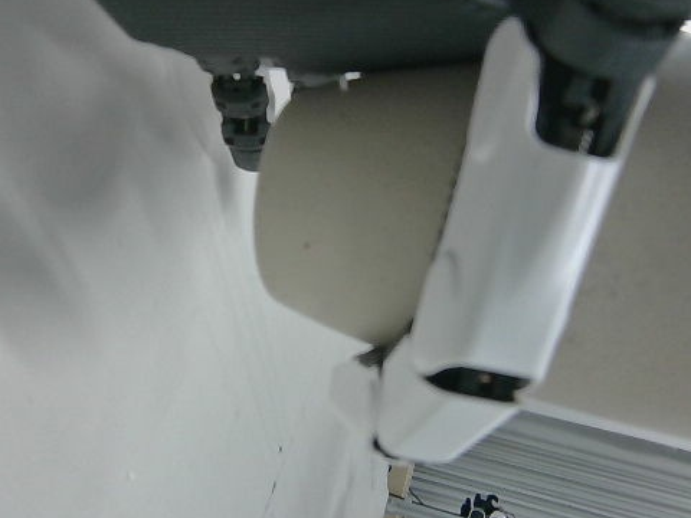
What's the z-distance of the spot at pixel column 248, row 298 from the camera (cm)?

around 33.4 cm

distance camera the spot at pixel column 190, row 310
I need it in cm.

around 27.0 cm

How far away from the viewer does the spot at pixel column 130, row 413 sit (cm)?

around 24.0 cm

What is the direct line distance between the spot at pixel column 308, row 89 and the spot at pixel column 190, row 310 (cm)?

around 17.3 cm

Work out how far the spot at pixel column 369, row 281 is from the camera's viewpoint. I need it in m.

around 0.107 m

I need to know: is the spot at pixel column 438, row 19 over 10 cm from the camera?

nope

